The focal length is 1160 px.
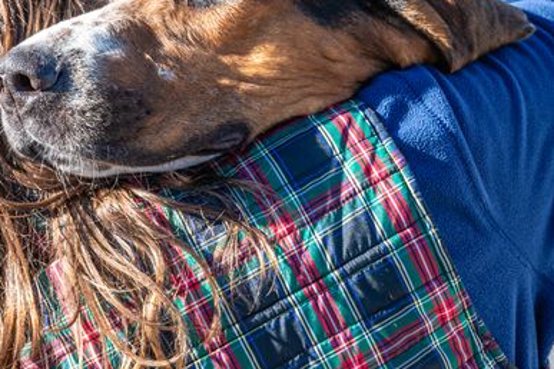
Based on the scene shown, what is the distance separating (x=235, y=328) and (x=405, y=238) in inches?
11.9

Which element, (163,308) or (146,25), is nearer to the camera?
(163,308)

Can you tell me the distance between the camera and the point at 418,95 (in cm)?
194

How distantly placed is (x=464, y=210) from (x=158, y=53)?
0.66 meters

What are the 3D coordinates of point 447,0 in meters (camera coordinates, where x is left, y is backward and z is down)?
(-0.33, -2.26, -0.36)

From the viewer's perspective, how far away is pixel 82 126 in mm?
2001

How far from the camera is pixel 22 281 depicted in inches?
72.4

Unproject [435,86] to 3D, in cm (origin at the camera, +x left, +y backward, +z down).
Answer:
(-27, -195, -16)

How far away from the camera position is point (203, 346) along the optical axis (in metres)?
1.84

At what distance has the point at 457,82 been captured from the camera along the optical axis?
2.06 meters

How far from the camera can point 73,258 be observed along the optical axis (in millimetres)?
1849

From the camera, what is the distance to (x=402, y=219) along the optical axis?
184cm

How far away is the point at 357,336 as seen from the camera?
6.09 ft

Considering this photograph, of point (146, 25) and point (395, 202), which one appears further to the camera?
point (146, 25)

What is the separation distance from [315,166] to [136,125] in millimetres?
359

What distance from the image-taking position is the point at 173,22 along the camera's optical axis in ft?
7.35

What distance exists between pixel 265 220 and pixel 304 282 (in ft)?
0.38

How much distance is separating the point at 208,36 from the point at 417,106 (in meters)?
0.48

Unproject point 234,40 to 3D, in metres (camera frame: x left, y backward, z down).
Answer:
(0.08, -2.21, -0.27)

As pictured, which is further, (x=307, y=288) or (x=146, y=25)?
(x=146, y=25)

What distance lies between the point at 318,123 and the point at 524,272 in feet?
1.44
